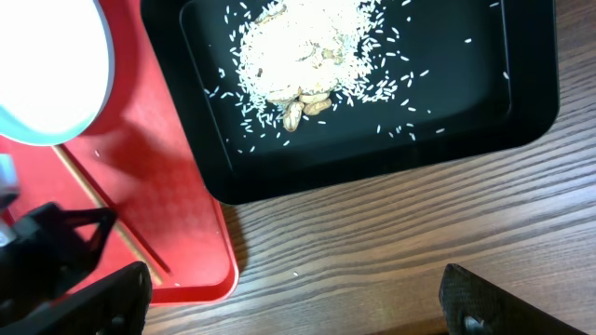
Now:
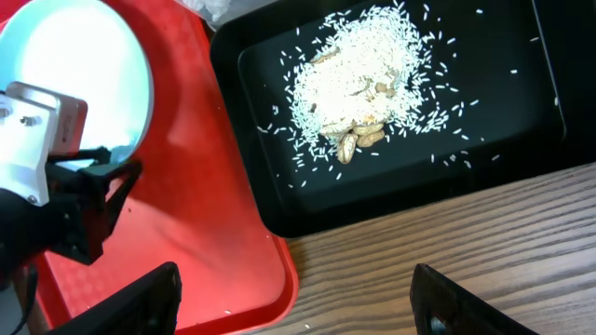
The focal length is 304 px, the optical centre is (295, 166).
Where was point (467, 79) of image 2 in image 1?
[418, 47]
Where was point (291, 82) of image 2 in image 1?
[236, 43]
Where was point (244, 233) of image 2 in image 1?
[198, 194]
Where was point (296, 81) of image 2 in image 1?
[242, 42]
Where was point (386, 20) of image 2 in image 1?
out of view
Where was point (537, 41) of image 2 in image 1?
[497, 7]
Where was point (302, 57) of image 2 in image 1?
[247, 14]
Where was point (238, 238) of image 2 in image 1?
[193, 199]
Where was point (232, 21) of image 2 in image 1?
out of view
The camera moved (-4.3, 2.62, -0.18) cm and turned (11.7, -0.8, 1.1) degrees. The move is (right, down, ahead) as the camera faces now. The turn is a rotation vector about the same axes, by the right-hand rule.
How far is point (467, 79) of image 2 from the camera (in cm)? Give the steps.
In image 1: (418, 47)
Lens distortion: small
With the camera's turn undone = (418, 47) rotated by (-11.7, 0.8, -1.1) degrees = (414, 112)
Shift in x = 414 - 467 = -53 px
Pixels from centre = 414 - 295 = 119 px
Depth = (focal length * move right - pixels from centre * move ahead) / shift = (304 * (-4.3) - 119 * (-0.18)) / (-53) = (-1307.2 - (-21.42)) / (-53) = -1285.78 / (-53) = 24.3 cm
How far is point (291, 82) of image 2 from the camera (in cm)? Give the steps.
In image 1: (236, 43)
Lens distortion: small
With the camera's turn undone = (236, 43) rotated by (-11.7, 0.8, -1.1) degrees = (242, 112)
Shift in x = 242 - 291 = -49 px
Pixels from centre = 242 - 295 = -53 px
Depth = (focal length * move right - pixels from centre * move ahead) / shift = (304 * (-4.3) - (-53) * (-0.18)) / (-49) = (-1307.2 - 9.54) / (-49) = -1316.74 / (-49) = 26.9 cm
